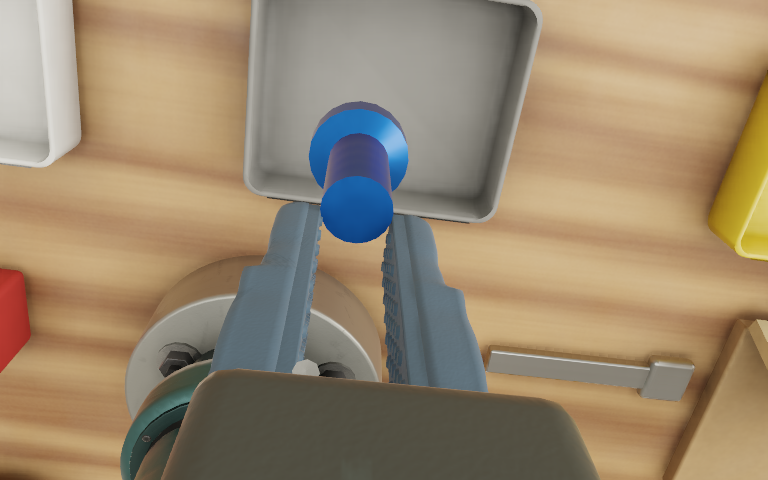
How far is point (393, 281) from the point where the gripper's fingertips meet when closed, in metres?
0.031

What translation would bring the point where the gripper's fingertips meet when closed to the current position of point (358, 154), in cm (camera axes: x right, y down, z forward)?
(0.1, -2.3, 0.2)

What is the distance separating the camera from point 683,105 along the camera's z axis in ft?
1.083

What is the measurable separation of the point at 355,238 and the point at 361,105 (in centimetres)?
5.2

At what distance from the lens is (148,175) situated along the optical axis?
1.121 feet

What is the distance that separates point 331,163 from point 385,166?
0.015 meters

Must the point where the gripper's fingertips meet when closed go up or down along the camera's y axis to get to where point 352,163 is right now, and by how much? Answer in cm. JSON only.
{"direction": "up", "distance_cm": 2.0}

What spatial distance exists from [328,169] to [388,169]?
17 mm

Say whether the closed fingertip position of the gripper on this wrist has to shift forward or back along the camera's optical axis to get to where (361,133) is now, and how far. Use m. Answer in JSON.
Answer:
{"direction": "forward", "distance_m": 0.021}

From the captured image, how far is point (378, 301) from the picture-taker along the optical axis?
380mm

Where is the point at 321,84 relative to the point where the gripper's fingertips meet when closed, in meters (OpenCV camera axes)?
(-0.024, -0.079, 0.149)

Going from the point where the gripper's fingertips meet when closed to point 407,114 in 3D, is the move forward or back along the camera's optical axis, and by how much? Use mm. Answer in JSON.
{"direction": "forward", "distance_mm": 157}

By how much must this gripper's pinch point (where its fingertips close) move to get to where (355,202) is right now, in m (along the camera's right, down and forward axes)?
(0.001, -0.009, -0.010)

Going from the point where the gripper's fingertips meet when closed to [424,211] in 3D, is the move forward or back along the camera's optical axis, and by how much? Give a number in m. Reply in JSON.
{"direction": "forward", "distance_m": 0.149}

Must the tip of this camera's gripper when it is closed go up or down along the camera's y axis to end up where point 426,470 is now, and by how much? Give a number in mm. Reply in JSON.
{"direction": "down", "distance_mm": 17}

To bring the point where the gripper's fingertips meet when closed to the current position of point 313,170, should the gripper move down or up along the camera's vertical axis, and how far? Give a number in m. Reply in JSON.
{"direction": "up", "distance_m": 0.021}

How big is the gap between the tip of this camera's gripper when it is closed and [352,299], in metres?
0.204

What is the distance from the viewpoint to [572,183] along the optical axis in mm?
349

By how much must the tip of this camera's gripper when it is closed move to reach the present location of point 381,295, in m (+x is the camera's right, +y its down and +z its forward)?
(0.007, 0.035, 0.210)

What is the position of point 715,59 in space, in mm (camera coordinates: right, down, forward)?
(172, -94, 320)
